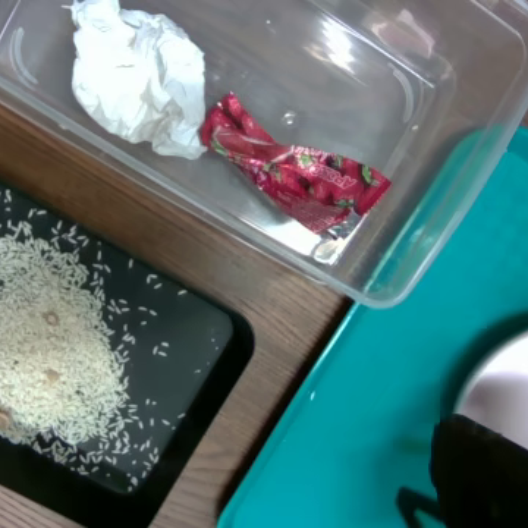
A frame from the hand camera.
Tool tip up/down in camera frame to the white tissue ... up
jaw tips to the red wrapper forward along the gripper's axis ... 9.0 in
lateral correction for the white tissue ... 1.7 in left
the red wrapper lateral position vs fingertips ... 2.9 in right
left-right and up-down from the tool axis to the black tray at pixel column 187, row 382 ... 0.6 in left; 6.7 in down
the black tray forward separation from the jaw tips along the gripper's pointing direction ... 8.6 in
